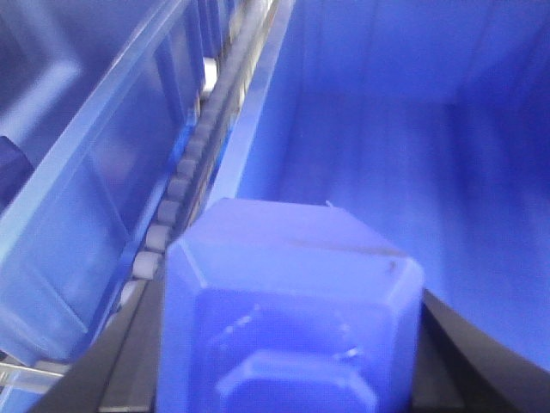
From the viewpoint of this photo, the white roller track at <185, 181> is 52 centimeters away.
The point at <286, 268> lies at a distance from the white roller track at <185, 181> of about 46 centimeters.
The camera's distance to the point at <364, 122> comes out to 59 centimeters.
A straight line from the point at <364, 122> to the point at <504, 252> would be 24 centimeters long.
The camera sees the point at <504, 252> at a depth of 45 centimeters.
The depth of the point at <82, 367> is 7 centimeters.
